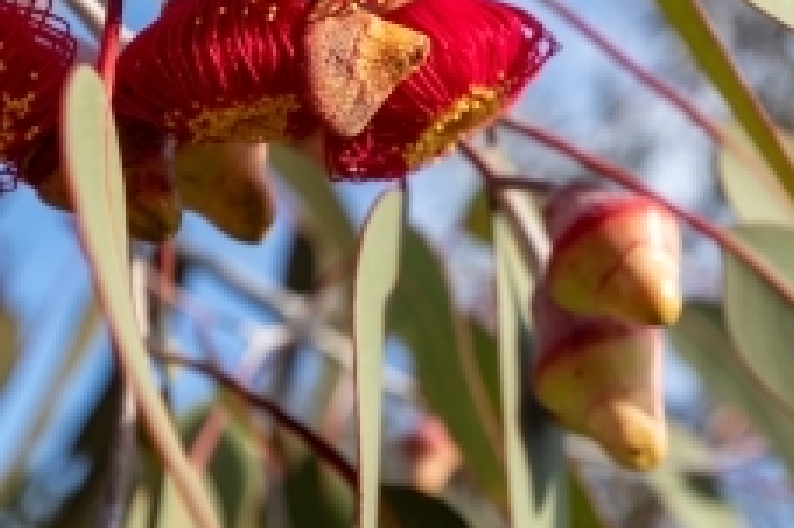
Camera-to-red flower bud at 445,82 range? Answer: About 0.325 m.
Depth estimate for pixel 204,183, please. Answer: Roughly 0.339 m.
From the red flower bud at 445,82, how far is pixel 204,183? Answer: Close to 0.032 m.
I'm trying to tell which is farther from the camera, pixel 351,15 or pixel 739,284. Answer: Probably pixel 739,284.
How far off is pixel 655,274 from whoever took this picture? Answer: The depth is 0.356 m.
